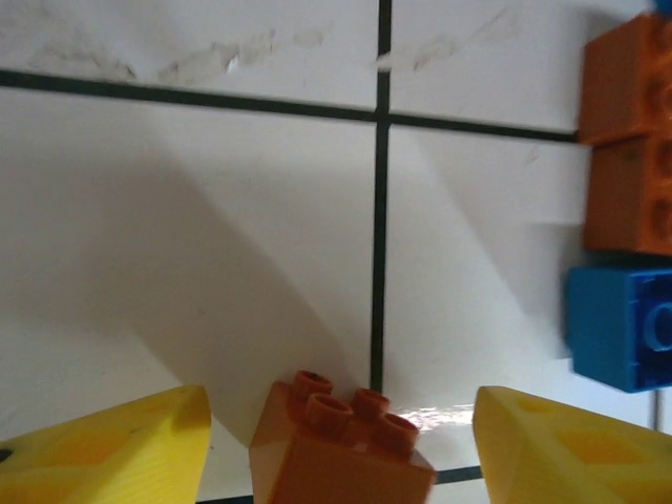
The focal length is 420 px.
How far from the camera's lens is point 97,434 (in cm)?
7.2

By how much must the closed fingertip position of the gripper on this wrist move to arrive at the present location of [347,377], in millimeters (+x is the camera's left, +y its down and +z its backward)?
(-2, -2, -16)

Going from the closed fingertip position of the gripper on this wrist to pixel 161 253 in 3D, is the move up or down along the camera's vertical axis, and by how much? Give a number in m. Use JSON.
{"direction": "up", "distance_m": 0.034}

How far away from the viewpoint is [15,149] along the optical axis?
90mm

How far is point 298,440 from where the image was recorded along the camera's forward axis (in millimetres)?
80

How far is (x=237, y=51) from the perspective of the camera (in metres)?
0.10

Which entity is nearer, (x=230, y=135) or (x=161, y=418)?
(x=161, y=418)

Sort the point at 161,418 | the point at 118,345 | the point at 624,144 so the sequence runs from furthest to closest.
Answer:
1. the point at 624,144
2. the point at 118,345
3. the point at 161,418

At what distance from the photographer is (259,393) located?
105 mm

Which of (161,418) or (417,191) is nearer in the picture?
(161,418)

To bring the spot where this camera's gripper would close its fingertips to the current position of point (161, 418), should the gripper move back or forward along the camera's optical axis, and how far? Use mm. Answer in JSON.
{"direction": "back", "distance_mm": 19}

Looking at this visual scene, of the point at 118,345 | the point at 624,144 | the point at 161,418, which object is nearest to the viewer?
the point at 161,418

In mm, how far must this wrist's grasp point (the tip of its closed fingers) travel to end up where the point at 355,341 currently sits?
20

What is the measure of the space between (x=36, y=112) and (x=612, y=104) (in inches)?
5.78

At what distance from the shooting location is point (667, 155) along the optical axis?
11.0 cm

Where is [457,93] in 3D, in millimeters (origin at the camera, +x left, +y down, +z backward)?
(-35, -45, -116)

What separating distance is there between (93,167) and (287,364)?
65 mm

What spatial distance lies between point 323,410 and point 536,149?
0.317ft

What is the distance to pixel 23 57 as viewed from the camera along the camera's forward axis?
9.0 cm

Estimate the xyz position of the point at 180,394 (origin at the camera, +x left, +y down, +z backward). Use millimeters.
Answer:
(31, 28, -83)

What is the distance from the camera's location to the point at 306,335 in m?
0.11

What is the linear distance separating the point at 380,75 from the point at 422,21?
20 millimetres

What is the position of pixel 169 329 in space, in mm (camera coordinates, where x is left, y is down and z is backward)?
(39, 18, -99)

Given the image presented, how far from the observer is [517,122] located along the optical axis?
12.1 centimetres

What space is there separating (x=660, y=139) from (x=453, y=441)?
10.1cm

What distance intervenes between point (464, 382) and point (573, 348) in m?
0.04

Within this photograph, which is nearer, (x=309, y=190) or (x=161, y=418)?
(x=161, y=418)
